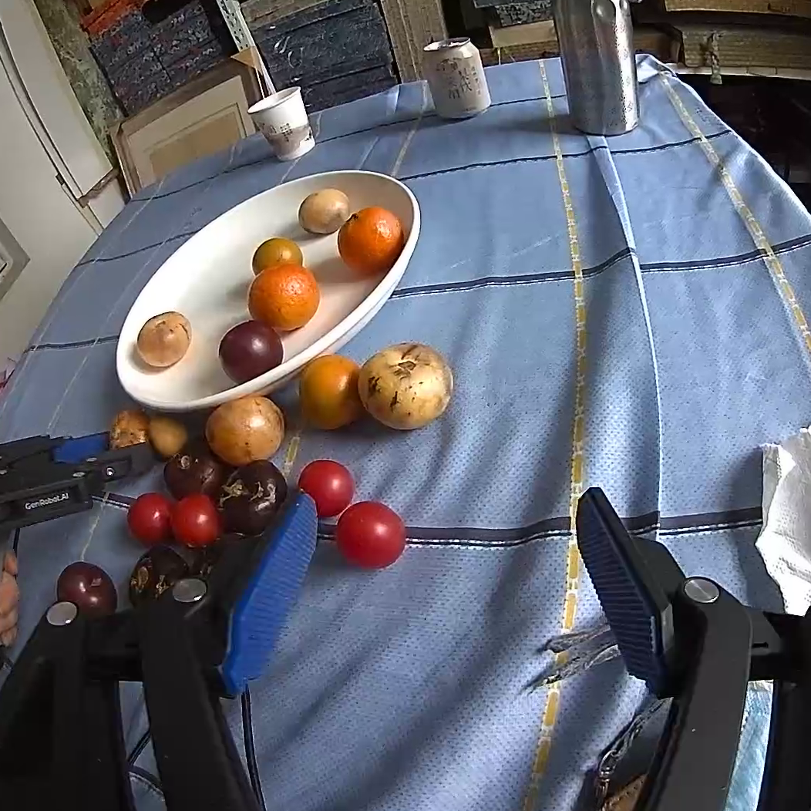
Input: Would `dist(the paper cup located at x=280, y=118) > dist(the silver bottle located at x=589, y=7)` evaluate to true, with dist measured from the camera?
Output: Yes.
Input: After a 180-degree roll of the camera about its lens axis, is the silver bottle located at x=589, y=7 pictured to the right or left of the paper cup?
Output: Left.
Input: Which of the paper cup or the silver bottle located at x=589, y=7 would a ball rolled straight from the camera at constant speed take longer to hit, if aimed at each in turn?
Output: The paper cup.
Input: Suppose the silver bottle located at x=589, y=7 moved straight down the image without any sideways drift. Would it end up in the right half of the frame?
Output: Yes.
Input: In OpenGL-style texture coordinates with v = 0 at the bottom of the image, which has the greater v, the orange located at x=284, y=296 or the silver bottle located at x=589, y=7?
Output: The silver bottle.
